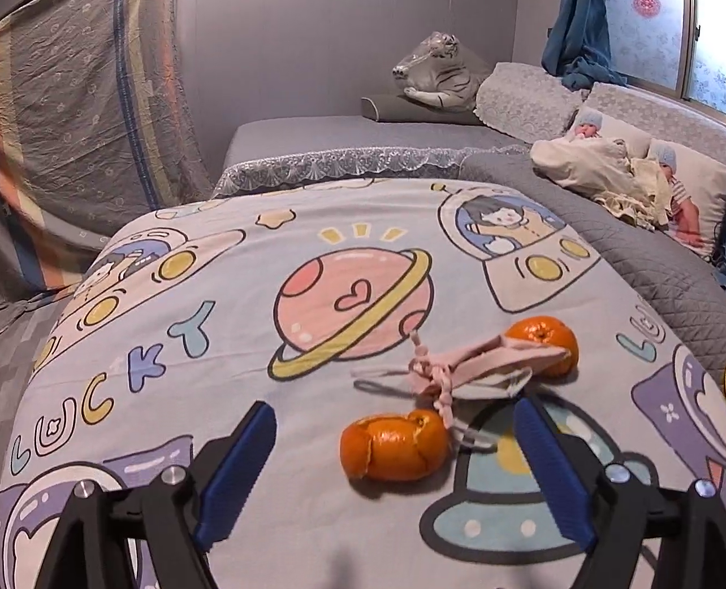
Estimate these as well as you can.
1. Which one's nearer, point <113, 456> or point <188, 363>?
Point <113, 456>, it seems.
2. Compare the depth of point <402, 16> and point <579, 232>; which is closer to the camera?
That would be point <579, 232>.
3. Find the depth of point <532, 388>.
Maybe 0.232m.
